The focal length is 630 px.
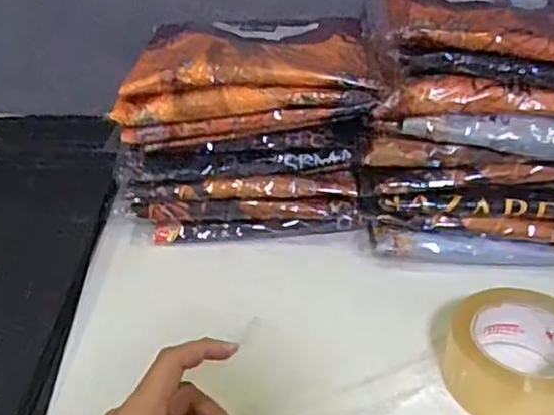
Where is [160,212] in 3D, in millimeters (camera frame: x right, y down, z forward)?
(-118, 4, 632)

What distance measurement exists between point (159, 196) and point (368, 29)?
0.30 m

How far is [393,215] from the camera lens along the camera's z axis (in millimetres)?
621

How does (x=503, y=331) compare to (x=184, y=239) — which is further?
(x=184, y=239)

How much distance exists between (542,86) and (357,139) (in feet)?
0.55

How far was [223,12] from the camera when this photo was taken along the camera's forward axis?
2.455 feet

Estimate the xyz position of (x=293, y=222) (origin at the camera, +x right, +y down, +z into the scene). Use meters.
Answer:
(0.016, 0.015, 0.637)

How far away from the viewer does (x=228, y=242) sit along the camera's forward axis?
63.7cm

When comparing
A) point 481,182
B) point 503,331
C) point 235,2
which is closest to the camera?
point 503,331

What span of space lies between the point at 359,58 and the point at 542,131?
0.619 ft

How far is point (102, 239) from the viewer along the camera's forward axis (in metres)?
0.64

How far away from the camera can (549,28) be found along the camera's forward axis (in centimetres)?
57.7

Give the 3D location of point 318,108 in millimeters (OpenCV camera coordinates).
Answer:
(38, -90, 583)

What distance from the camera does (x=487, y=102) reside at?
56.4 cm

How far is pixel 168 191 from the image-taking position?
0.63 metres

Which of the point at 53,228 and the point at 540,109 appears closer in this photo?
the point at 540,109

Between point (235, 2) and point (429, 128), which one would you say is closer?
point (429, 128)

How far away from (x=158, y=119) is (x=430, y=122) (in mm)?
247

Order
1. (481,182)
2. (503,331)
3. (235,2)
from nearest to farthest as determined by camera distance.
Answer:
1. (503,331)
2. (481,182)
3. (235,2)

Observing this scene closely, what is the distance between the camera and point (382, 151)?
588 millimetres

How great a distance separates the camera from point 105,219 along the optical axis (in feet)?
2.16

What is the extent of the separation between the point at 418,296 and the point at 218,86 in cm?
28.8

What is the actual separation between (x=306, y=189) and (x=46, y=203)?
33.8 centimetres
